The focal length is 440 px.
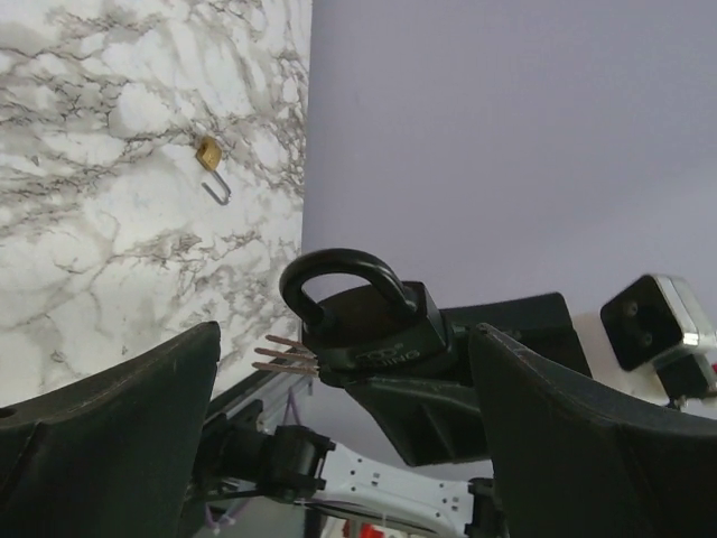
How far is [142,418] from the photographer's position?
9.6 cm

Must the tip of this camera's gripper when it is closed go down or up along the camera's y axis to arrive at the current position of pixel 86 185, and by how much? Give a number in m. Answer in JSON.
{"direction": "up", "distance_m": 0.091}

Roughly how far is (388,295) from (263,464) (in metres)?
0.48

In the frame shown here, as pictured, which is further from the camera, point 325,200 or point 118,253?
point 325,200

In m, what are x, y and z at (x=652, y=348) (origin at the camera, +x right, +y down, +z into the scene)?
(0.145, 0.037, 0.216)

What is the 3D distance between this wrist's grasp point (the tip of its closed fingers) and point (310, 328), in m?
0.03

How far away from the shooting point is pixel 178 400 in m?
0.12

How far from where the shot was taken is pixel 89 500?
78mm

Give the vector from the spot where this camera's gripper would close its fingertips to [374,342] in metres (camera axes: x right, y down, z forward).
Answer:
(0.011, 0.007, 0.016)

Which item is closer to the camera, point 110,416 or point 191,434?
point 110,416

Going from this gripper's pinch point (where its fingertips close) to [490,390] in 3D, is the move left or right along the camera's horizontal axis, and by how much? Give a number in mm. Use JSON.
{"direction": "right", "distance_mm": 43}

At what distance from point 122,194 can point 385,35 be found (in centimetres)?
56.1

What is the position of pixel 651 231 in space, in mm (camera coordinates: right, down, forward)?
(454, -67, 679)

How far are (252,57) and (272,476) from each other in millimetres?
534

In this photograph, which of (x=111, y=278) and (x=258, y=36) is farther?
(x=258, y=36)

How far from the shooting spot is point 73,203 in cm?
34.5

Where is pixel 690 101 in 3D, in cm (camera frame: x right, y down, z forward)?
(48.9, -25.7, 64.4)

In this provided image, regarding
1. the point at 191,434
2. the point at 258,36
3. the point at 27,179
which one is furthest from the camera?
the point at 258,36

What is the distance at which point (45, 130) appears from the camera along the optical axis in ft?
1.04

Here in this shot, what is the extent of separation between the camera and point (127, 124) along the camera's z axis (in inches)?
15.30

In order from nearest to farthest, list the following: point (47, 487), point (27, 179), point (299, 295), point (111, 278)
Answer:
1. point (47, 487)
2. point (299, 295)
3. point (27, 179)
4. point (111, 278)

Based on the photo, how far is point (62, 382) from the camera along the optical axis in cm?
35.1

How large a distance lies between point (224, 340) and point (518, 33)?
0.65 meters

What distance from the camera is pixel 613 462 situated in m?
0.06

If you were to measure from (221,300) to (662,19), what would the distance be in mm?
752

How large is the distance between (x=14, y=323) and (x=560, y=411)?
0.37 metres

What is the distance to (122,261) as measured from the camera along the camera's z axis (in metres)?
0.40
